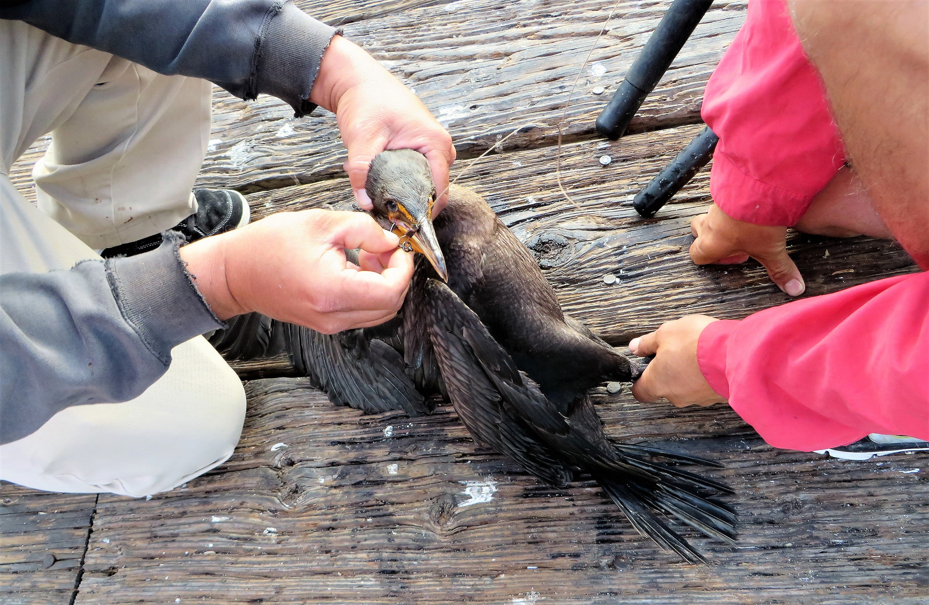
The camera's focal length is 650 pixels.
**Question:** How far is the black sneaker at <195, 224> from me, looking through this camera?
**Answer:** 83 cm

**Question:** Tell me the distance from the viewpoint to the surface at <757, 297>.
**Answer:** 71 cm

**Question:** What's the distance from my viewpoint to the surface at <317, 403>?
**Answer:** 74 cm

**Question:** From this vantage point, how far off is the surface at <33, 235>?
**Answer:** 62 cm

